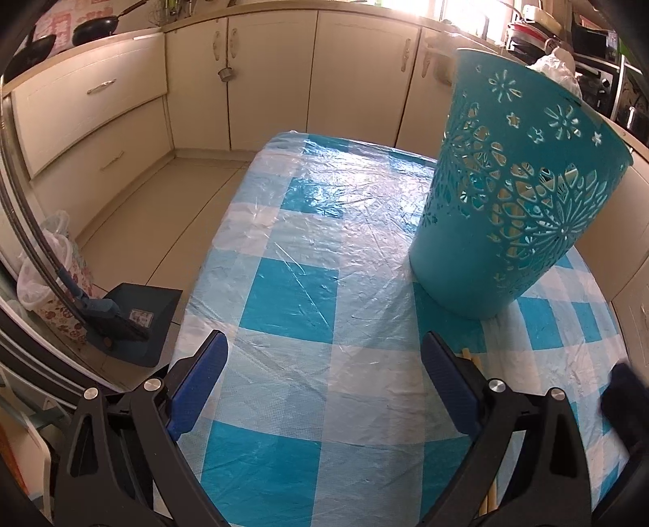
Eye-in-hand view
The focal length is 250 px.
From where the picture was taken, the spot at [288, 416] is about 0.11m away.
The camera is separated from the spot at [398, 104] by 0.76m.
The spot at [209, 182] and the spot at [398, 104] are 0.84m apart.
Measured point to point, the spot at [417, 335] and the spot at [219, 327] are 0.12m apart.
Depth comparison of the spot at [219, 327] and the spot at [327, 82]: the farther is the spot at [327, 82].
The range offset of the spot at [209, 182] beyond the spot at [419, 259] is 0.80m.
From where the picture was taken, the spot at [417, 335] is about 0.14m away.
